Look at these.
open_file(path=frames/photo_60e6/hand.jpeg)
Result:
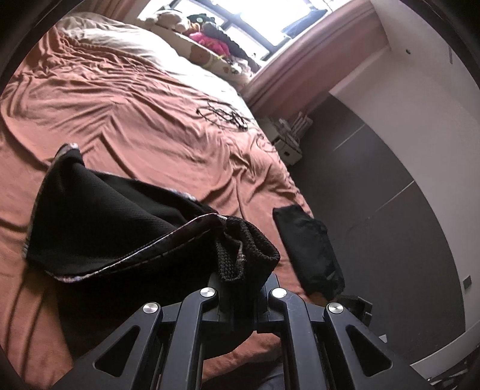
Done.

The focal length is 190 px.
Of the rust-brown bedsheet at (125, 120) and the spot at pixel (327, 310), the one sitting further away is the rust-brown bedsheet at (125, 120).
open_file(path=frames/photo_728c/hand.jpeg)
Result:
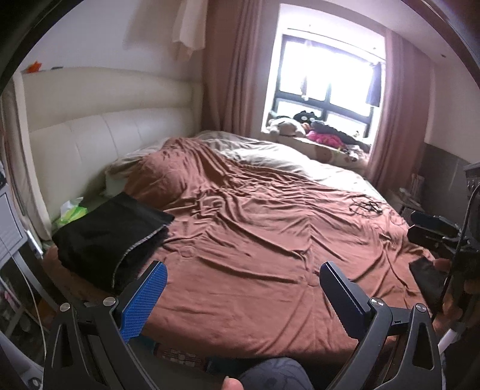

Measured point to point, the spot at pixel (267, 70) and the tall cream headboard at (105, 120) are 1431 mm apart.
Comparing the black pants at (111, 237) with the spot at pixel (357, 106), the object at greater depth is the spot at pixel (357, 106).
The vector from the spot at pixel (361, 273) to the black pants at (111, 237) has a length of 744 mm.
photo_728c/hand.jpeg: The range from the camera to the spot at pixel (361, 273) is 495 mm.
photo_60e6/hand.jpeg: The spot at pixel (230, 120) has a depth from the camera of 767 mm.
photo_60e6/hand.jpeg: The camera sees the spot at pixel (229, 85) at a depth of 1349 mm.
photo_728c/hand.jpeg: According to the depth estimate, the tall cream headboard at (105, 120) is 641 mm from the camera.
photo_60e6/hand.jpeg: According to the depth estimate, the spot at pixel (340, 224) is 1362 mm from the camera.
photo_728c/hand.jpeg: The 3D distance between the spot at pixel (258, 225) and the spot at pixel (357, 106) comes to 1899 mm.
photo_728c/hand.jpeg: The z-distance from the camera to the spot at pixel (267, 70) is 1357 mm.
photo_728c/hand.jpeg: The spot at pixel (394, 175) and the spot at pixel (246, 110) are 1618 mm apart.
